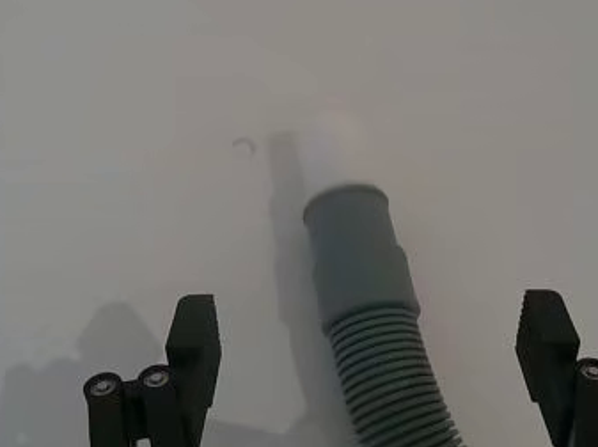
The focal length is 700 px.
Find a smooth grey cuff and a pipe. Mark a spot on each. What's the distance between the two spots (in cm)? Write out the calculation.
Smooth grey cuff: at (362, 254), depth: about 19.2 cm
Pipe: at (391, 384), depth: about 17.8 cm
Offset across the image: about 3.3 cm
Depth offset = 19.2 - 17.8 = 1.4 cm
Total distance = sqrt(offset across the image^2 + depth offset^2) = sqrt(3.3^2 + 1.4^2) = 3.6 cm
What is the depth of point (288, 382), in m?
0.202
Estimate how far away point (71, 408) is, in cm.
19.1
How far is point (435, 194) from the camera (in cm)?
23.9
